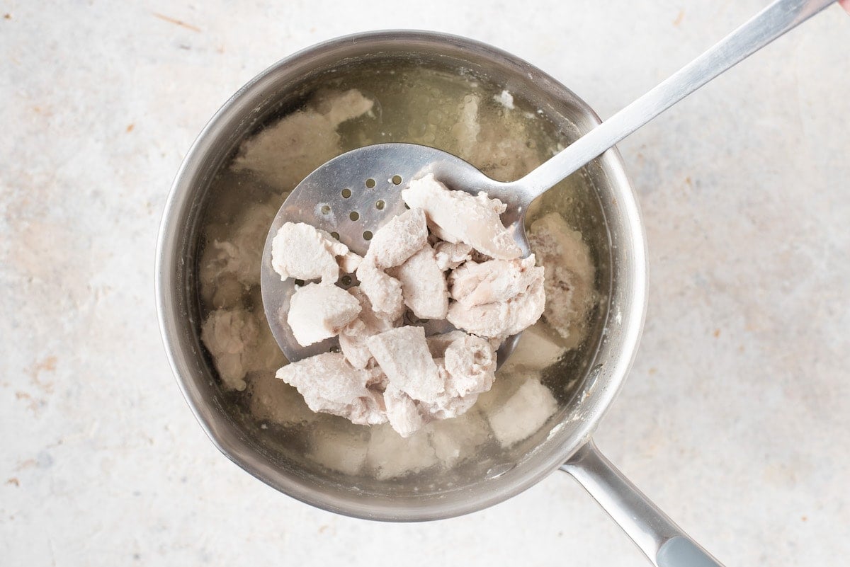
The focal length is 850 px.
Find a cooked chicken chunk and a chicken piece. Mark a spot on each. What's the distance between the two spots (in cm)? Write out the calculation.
Cooked chicken chunk: pixel (564, 277), depth ≈ 31.6 cm
Chicken piece: pixel (301, 140), depth ≈ 31.4 cm
Difference in the image plane ≈ 11.0 cm
Depth difference = 31.6 - 31.4 = 0.2 cm
Total distance = √(difference in the image plane² + depth difference²) = √(11.0² + 0.2²) = 11.0 cm
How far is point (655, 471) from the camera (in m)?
0.338
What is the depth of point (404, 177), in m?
0.296
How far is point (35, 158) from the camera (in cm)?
32.5
